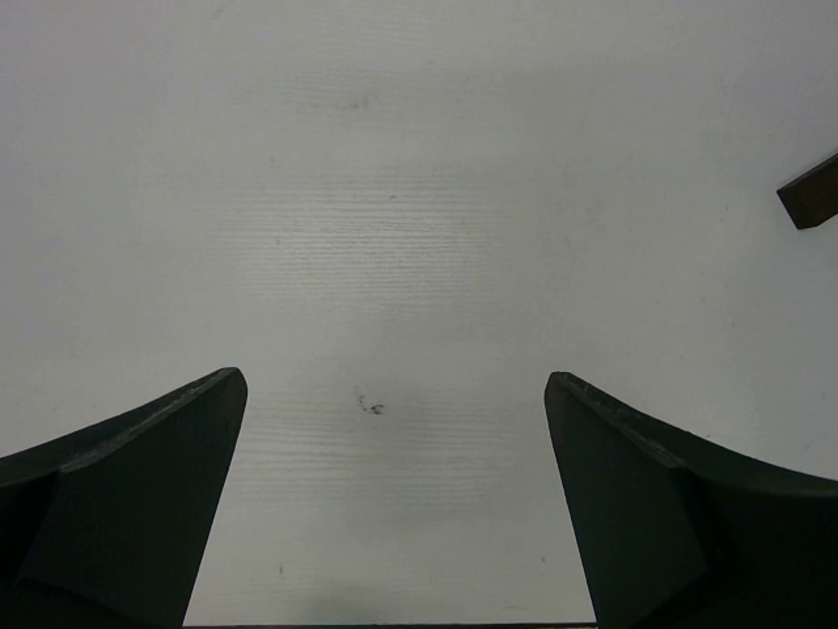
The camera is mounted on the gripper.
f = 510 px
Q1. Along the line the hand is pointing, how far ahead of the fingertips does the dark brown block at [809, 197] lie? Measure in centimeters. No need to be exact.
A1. 18 cm.

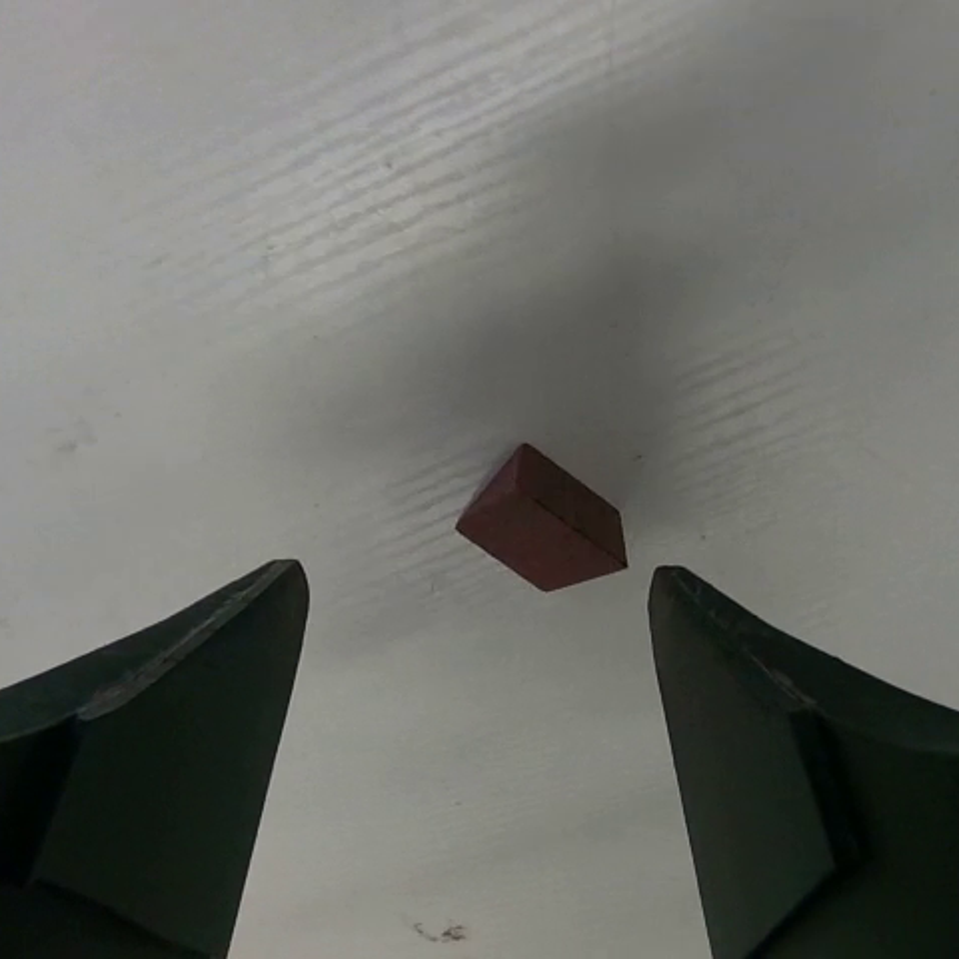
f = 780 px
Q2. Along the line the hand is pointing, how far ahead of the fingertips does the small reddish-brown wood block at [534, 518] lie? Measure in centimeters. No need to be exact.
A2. 2 cm.

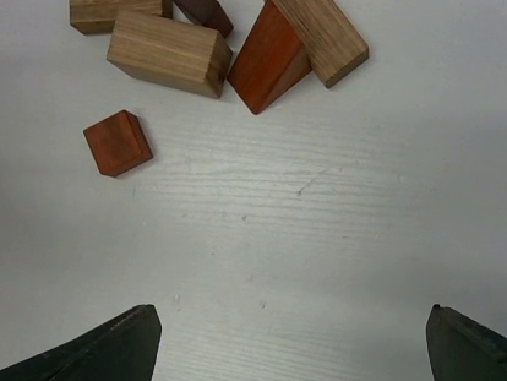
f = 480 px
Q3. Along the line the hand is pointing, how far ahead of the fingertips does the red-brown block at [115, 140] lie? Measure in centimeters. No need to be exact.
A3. 15 cm.

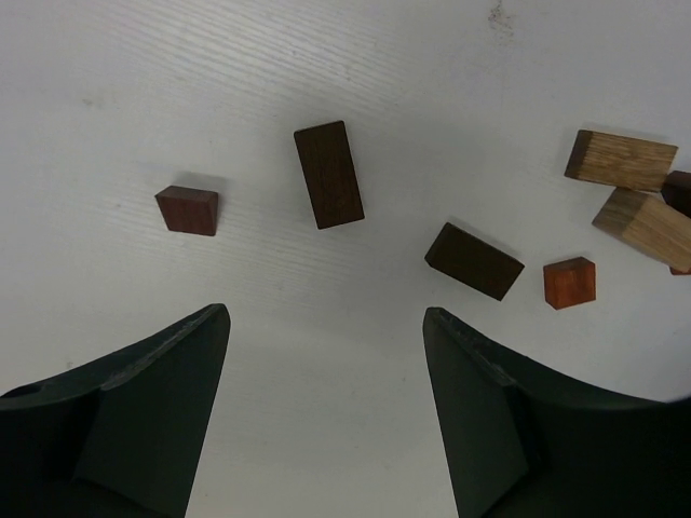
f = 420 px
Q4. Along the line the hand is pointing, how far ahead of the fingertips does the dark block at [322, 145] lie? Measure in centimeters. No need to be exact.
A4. 12 cm.

